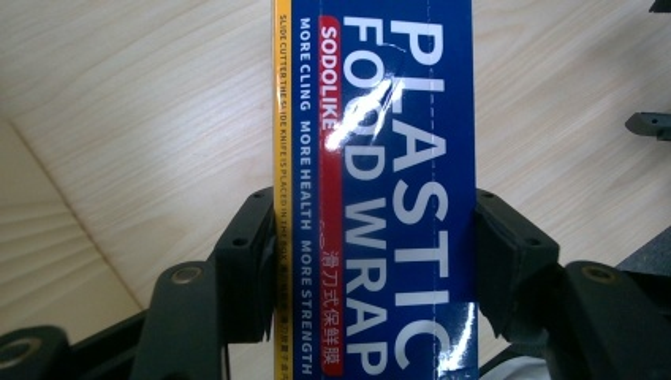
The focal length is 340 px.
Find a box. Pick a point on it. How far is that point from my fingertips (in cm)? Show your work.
Where the fingertips would meet: at (365, 213), depth ≈ 11.4 cm
Box: at (375, 317), depth ≈ 8.6 cm
Forward = object depth − fingertip depth = 8.6 − 11.4 = -2.8 cm
Right of the fingertips ≈ 0.0 cm
Down from the fingertips ≈ 2.5 cm
Straight-line distance = √(forward² + right² + down²) = √((-2.8)² + 0.0² + 2.5²) = 3.8 cm
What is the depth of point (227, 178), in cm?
25.2
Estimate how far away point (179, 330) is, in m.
0.053
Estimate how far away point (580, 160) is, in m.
0.308
